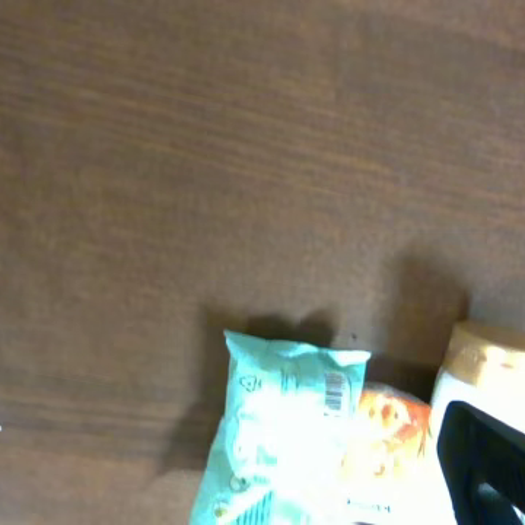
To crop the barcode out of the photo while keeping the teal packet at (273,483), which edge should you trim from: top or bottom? top
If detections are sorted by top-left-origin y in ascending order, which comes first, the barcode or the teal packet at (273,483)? the barcode
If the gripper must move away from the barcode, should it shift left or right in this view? left
